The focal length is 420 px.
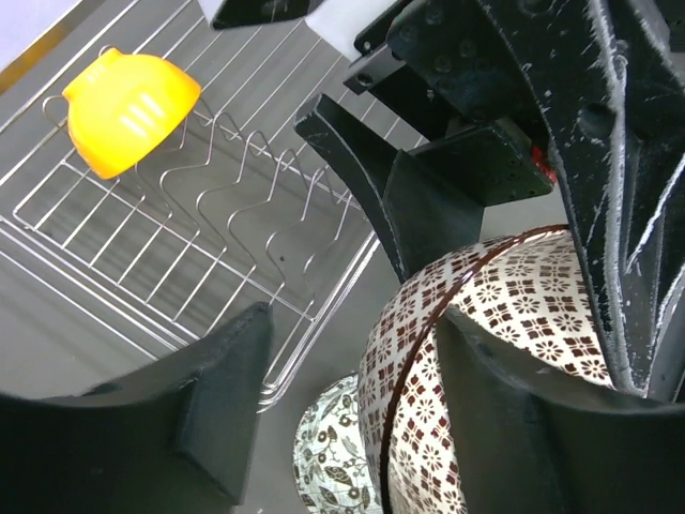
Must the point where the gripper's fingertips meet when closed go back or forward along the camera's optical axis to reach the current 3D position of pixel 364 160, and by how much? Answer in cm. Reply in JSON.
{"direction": "forward", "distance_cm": 2.1}

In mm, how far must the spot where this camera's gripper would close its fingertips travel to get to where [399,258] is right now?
38

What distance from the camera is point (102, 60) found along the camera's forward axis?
304 millimetres

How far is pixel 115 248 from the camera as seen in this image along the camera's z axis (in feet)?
1.252

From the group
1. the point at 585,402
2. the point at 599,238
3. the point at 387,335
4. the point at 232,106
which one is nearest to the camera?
the point at 585,402

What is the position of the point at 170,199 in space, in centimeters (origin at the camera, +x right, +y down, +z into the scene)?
(-17.0, -5.6, 40.0)

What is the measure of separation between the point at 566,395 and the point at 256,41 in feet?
1.625

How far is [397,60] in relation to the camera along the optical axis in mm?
142

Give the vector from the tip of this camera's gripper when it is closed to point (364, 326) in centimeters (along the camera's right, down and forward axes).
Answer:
(1.4, 4.2, 22.6)

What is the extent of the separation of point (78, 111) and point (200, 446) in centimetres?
31.2

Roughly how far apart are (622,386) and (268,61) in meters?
0.450

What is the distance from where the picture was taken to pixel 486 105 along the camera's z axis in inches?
5.38

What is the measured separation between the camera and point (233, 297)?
37.5 cm

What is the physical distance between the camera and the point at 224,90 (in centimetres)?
44.0

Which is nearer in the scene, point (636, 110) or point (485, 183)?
point (636, 110)

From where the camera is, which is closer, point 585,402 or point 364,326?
point 585,402

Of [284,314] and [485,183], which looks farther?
[284,314]

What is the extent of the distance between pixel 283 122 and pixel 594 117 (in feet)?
1.203

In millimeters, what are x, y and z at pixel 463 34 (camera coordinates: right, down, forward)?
(33, -64, 119)

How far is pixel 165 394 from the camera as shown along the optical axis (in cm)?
7.0

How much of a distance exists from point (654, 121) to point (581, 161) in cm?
2.9

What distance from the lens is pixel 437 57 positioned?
0.420 ft

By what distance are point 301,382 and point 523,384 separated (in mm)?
303

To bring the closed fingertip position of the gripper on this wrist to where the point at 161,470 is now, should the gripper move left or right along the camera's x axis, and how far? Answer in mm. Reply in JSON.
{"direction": "left", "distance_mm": 32}

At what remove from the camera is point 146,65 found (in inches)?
12.15

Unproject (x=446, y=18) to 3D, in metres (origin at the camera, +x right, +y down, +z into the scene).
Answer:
(0.028, -0.068, 0.117)

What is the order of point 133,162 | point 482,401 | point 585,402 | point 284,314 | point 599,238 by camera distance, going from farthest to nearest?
point 284,314 > point 133,162 > point 599,238 > point 482,401 > point 585,402
